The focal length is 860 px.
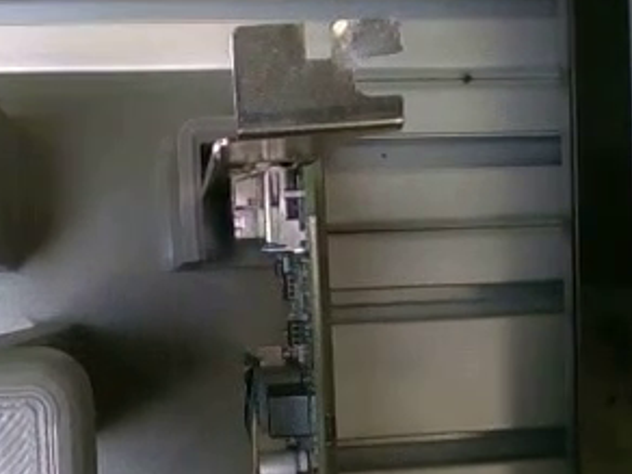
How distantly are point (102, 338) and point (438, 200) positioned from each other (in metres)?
0.10

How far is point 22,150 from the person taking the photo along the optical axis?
8.16 inches

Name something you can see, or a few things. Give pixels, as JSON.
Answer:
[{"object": "bent silver bracket", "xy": [310, 83]}]

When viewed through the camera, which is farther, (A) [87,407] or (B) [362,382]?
(B) [362,382]

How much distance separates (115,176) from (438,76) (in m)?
0.09

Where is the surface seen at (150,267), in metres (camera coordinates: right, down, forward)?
(-0.042, 0.008, 0.211)

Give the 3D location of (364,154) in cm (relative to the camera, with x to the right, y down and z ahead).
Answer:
(1.2, -2.1, 23.0)

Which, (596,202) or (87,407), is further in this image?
(596,202)

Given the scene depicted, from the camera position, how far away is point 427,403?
0.745 ft

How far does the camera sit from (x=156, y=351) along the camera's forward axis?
8.24 inches

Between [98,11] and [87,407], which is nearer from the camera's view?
[87,407]

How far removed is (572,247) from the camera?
220 mm

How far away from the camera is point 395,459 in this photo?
0.22 meters

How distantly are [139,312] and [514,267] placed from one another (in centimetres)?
10.0

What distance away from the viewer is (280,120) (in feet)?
0.40

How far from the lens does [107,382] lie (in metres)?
0.21

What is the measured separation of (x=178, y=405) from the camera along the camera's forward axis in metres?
0.21

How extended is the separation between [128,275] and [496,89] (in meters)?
0.11
